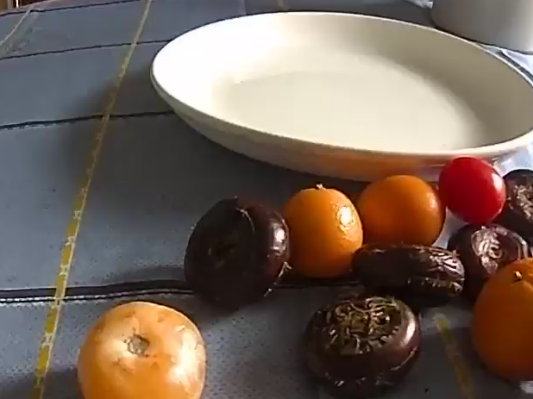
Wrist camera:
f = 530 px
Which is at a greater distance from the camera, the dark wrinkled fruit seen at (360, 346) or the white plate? Farther: the white plate
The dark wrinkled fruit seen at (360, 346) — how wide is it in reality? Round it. Probably around 4 cm.
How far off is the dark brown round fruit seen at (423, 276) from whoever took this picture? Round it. The dark brown round fruit seen at (423, 276) sits about 19 cm away.
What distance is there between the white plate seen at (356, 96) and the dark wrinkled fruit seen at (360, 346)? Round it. Just about 24 cm.
